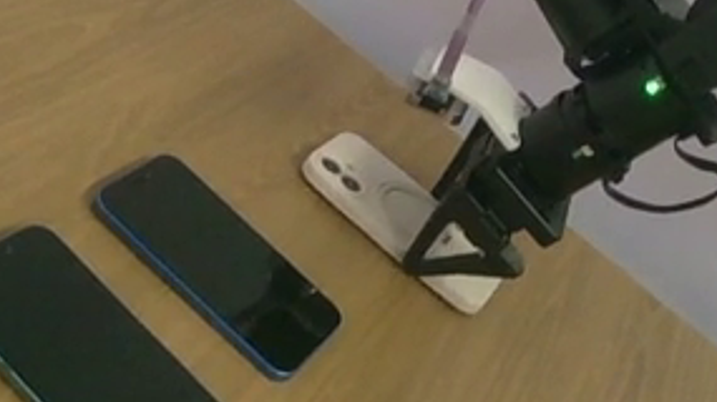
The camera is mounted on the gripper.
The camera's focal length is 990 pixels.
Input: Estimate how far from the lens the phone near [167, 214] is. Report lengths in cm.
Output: 55.5
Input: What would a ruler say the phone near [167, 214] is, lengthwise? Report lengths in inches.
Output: 5.8
